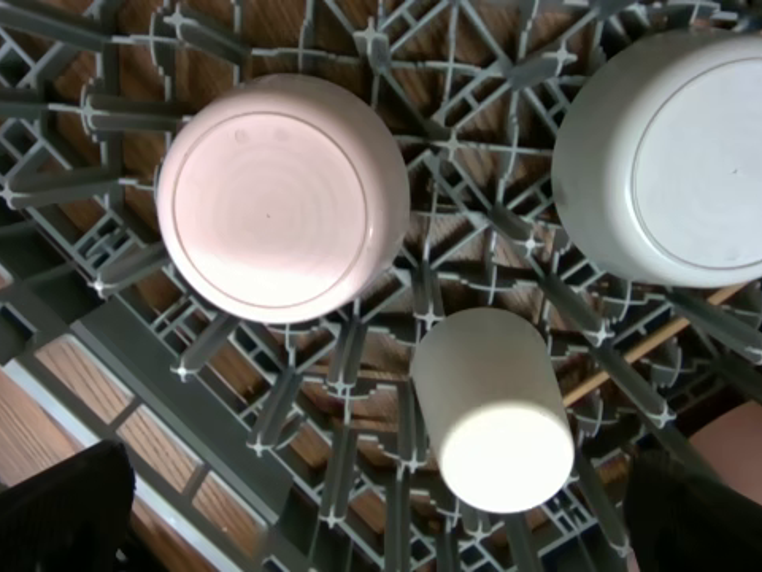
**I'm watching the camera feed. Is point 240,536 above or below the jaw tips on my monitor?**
In the picture, point 240,536 is below the jaw tips.

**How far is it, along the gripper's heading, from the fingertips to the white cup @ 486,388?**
Around 10.5 cm forward.

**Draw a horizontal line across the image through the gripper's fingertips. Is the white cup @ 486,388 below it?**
No.

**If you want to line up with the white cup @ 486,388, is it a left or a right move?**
My answer: right.

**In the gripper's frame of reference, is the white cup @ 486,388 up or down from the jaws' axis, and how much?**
Move the gripper 6.1 cm down.

